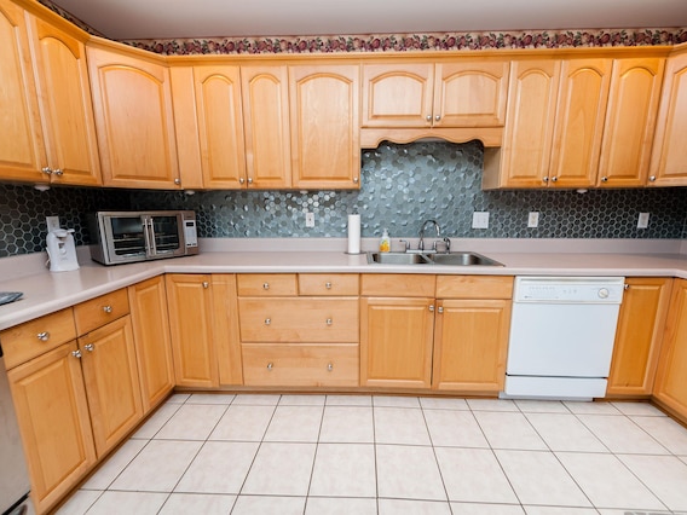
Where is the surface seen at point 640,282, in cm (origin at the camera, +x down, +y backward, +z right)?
(14, -180, 171)

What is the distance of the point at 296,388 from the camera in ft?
6.86

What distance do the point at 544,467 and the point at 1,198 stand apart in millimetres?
2988

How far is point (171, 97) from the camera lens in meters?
2.04

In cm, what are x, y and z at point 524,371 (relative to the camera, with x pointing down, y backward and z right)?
(70, -193, 111)

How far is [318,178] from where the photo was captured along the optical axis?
6.94 ft

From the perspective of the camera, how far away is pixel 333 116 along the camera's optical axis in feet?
6.64

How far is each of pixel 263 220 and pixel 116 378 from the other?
1.33m

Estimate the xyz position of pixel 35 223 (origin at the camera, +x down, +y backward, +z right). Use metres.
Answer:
(-0.19, -1.78, -1.70)

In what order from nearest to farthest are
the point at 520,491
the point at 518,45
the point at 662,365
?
the point at 520,491 → the point at 662,365 → the point at 518,45

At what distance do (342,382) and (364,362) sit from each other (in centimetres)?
20

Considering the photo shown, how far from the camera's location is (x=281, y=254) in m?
2.32

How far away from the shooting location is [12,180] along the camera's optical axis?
4.66 ft

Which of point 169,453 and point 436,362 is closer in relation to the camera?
point 169,453

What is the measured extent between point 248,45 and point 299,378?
2343 millimetres

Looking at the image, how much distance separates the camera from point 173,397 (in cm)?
210

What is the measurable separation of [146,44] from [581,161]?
10.1 ft

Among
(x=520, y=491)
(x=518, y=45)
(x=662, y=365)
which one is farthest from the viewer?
(x=518, y=45)

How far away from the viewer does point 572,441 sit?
5.46 feet

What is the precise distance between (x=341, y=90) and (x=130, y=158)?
1.35 metres

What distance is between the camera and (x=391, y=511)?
130 centimetres

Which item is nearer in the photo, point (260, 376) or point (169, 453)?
point (169, 453)

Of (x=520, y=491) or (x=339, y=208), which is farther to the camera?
(x=339, y=208)
